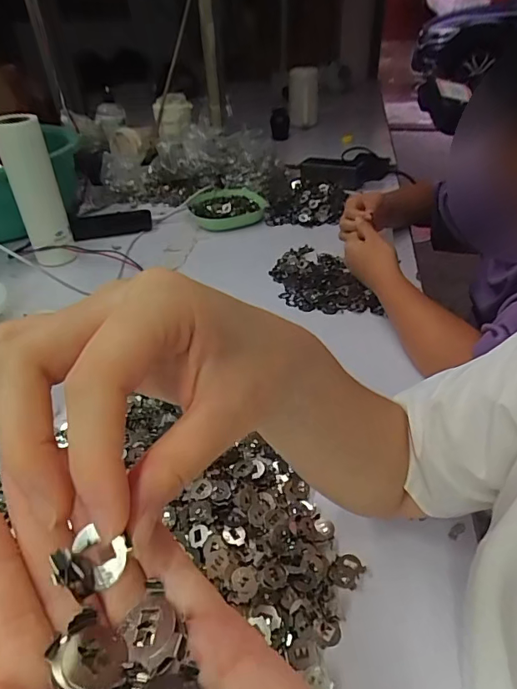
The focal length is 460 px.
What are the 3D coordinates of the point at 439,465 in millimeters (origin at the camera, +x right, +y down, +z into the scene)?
(110, 74, 281)

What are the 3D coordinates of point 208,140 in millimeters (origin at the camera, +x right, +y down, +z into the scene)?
(-110, -453, 1026)

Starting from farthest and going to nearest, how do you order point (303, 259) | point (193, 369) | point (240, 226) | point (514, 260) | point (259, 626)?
point (240, 226) → point (303, 259) → point (514, 260) → point (259, 626) → point (193, 369)

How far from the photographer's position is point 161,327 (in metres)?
0.133

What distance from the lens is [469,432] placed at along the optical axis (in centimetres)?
26.7

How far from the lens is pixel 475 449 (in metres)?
0.265

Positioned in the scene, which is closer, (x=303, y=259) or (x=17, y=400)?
(x=17, y=400)

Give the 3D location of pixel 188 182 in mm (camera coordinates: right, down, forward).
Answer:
(-153, -355, 1012)

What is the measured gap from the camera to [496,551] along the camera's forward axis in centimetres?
23.0

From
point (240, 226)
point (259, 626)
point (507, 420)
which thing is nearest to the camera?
point (507, 420)

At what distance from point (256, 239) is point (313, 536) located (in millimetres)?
591

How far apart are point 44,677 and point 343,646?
246mm

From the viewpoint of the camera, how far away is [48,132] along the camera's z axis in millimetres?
939

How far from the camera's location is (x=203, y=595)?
0.141m

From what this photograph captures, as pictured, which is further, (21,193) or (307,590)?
(21,193)

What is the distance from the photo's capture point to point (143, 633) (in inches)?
5.15

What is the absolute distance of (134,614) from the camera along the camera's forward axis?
13.6 cm

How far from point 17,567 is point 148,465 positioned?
0.048 metres

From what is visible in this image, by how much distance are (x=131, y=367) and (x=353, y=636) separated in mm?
283

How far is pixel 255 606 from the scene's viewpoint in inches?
12.09

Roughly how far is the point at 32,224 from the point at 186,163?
1.212 feet

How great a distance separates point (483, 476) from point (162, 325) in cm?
21.9
